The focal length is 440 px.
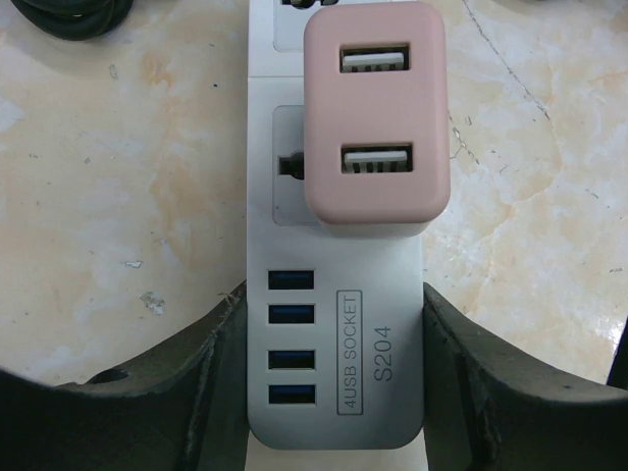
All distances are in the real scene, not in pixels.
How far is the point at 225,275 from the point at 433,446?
8.6cm

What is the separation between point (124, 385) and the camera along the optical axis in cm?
6.8

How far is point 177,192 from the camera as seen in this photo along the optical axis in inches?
6.27

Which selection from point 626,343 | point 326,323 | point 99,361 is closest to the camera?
point 326,323

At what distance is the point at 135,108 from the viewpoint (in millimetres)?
163

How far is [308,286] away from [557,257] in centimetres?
11.0

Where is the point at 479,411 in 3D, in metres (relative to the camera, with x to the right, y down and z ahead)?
(0.030, 0.032, 0.077)

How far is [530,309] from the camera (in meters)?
0.165

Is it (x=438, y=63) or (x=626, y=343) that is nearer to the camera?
(x=438, y=63)

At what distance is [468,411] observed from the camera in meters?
0.084

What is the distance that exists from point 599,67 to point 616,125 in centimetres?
2.8

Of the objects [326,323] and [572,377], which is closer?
[572,377]

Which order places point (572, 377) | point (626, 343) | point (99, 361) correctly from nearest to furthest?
point (572, 377) < point (99, 361) < point (626, 343)

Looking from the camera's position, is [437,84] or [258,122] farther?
[258,122]

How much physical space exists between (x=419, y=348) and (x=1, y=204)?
14.4cm

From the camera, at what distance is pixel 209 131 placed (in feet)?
0.539

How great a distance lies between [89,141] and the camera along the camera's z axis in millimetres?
159

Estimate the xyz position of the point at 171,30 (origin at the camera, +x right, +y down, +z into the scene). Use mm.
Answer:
(-54, -78, 170)

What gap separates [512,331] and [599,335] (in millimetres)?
38

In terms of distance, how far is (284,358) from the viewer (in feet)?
0.392

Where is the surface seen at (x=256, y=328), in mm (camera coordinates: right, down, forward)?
(-15, 25, 120)

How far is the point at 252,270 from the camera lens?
0.122 m

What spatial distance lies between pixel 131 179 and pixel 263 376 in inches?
3.40
